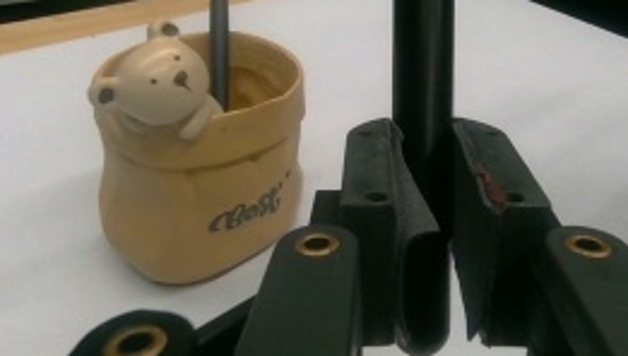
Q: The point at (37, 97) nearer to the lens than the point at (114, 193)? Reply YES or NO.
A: NO
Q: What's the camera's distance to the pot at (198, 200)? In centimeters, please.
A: 19.3
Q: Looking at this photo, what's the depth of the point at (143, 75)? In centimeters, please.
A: 15.7
